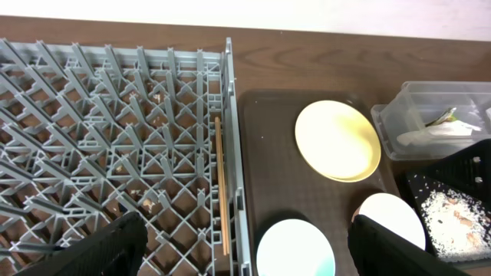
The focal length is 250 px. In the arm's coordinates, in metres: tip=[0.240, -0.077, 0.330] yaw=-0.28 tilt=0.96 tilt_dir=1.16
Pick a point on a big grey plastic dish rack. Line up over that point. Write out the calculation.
Big grey plastic dish rack: at (110, 110)
Where the gripper would land: (207, 259)
Gap right in the picture ≈ -0.187 m
Gap up in the picture ≈ 0.227 m
Picture right, in the arm's axes = (cos(yaw), sin(yaw)) = (cos(-0.28), sin(-0.28)) = (0.961, -0.276)
Picture up, in the arm's axes = (-sin(yaw), cos(yaw)) = (0.276, 0.961)
Move = gap right * picture right + gap up * picture up = -0.187 * (0.961, -0.276) + 0.227 * (0.276, 0.961) = (-0.117, 0.270) m
Goal = tip + move = (0.240, -0.077) + (-0.117, 0.270) = (0.123, 0.193) m
Length of the move = sqrt((-0.117)^2 + 0.270^2) = 0.294 m
Lined up before moving (within 0.02 m)? 0.294 >= 0.02, so no
